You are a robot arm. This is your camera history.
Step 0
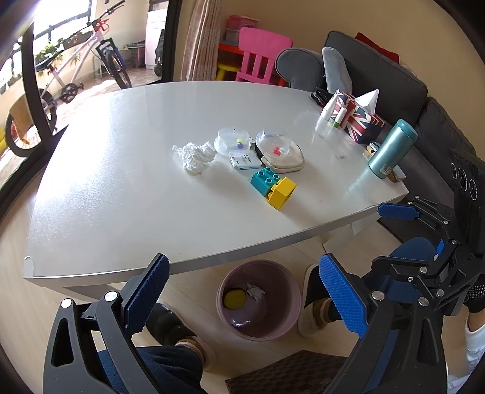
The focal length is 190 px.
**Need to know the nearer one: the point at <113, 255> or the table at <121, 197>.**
The point at <113, 255>, it seems.

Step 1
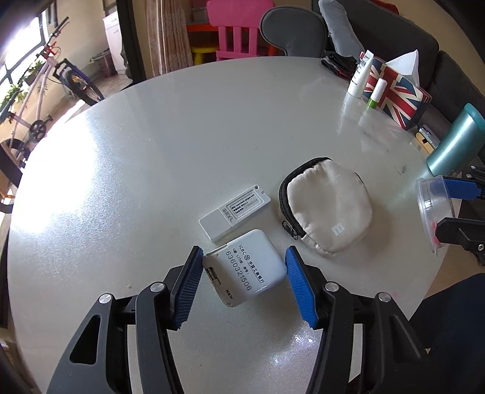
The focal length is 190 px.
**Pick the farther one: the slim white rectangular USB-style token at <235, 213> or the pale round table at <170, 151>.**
Probably the pale round table.

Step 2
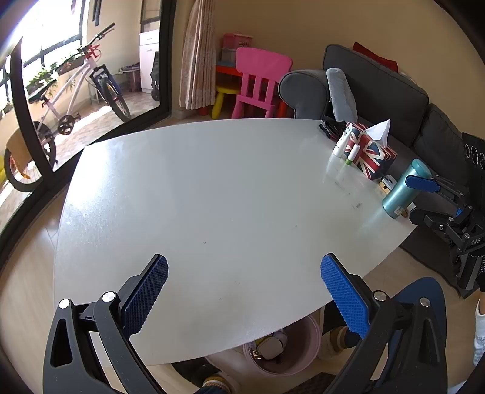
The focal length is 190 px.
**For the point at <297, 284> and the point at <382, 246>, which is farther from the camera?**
The point at <382, 246> is farther.

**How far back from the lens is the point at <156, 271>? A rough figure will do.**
About 9 cm from the camera.

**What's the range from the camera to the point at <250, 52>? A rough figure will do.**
That's 87 cm.

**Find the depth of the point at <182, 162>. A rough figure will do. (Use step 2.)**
Looks like 38 cm.

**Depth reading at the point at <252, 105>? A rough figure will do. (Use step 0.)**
It's roughly 43 cm from the lens.

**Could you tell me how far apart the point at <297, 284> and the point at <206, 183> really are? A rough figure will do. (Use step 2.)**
Looks like 24 cm.

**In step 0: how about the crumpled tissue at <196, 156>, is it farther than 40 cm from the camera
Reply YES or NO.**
NO

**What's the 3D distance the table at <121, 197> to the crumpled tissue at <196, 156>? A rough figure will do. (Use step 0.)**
I'd say 12 cm.

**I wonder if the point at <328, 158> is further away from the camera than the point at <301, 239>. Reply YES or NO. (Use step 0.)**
YES

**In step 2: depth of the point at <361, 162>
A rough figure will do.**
That's 47 cm.

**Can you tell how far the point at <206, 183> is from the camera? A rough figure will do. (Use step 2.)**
Roughly 35 cm.

